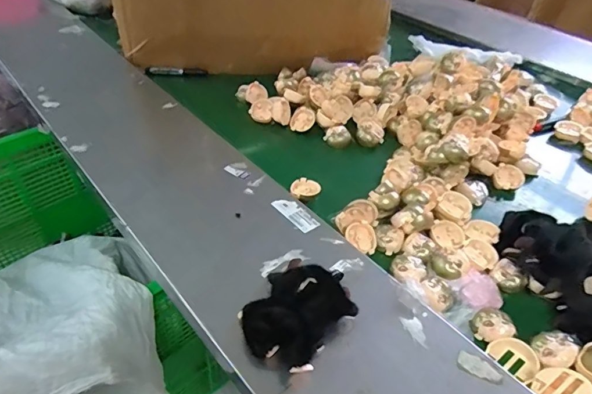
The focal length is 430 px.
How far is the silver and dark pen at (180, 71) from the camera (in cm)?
101.7
